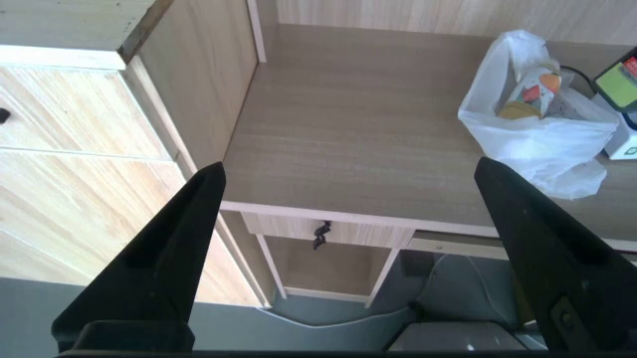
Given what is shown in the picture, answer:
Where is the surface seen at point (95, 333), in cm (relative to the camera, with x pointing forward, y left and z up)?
(6.5, 4.5, -3.0)

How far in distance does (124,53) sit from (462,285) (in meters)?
1.158

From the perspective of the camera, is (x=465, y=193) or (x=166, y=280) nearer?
(x=166, y=280)

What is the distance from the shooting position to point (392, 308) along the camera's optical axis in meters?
1.073

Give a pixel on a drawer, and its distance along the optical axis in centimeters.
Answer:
(320, 236), 52.0 centimeters

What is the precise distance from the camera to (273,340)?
1.020 metres

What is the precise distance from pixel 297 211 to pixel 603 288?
41.6 cm

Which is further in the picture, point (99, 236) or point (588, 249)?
point (99, 236)

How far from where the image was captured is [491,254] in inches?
22.84

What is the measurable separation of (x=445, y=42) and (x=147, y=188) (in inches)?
25.66

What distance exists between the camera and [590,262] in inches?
3.14

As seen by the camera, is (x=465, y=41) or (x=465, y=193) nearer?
(x=465, y=193)

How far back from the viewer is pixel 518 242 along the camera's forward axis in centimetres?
10.1

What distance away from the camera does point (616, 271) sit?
7.5 cm

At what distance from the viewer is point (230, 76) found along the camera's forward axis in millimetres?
514

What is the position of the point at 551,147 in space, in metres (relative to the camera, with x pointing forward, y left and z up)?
(0.410, -0.294, 0.048)

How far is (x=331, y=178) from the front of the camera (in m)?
0.503

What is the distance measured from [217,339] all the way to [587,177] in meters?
1.025

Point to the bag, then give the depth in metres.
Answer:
(542, 139), 0.406 metres
